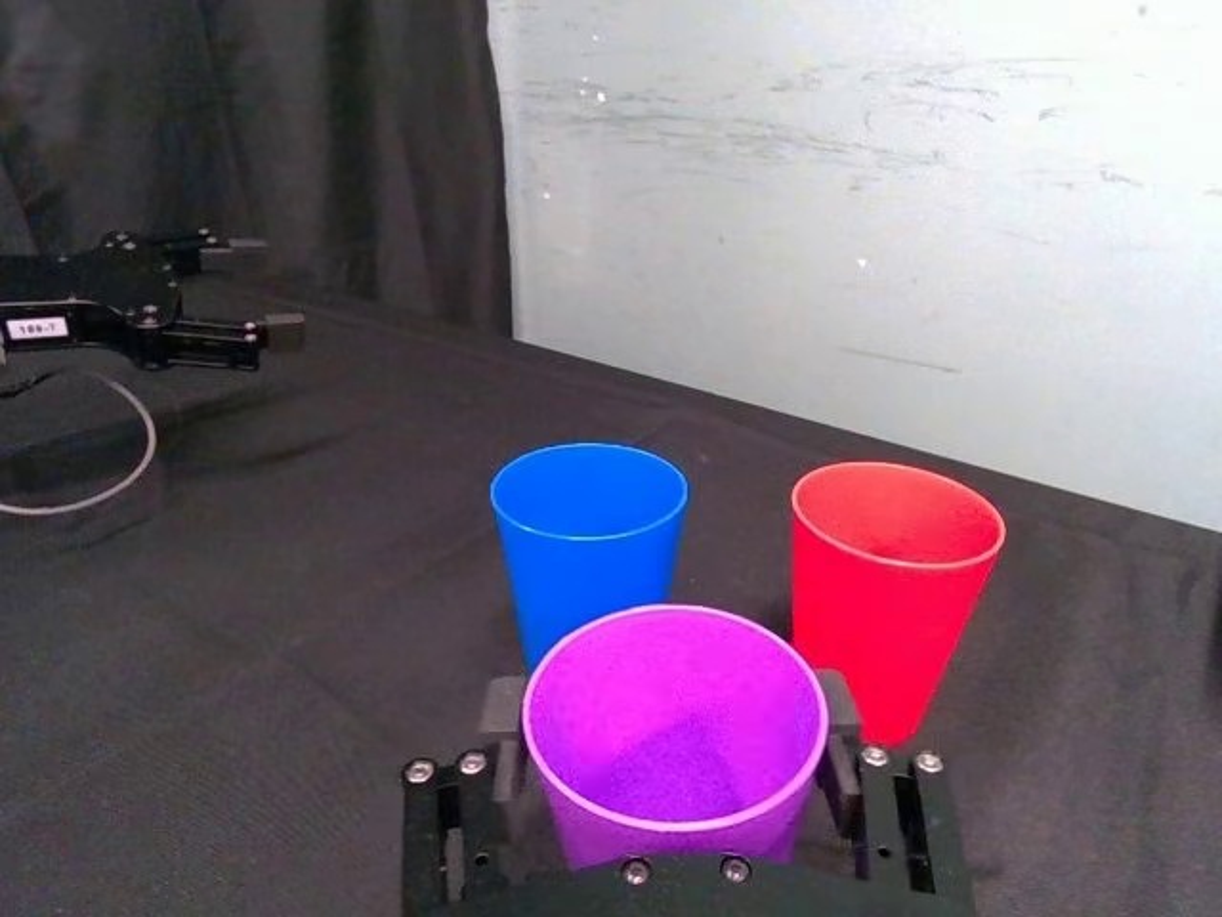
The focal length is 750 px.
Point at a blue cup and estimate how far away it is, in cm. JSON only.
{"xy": [587, 511], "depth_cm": 28.2}
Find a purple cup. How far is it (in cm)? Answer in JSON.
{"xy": [676, 721], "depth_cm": 18.7}
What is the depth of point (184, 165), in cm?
73.9
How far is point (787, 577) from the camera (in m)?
0.342
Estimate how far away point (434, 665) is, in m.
0.288
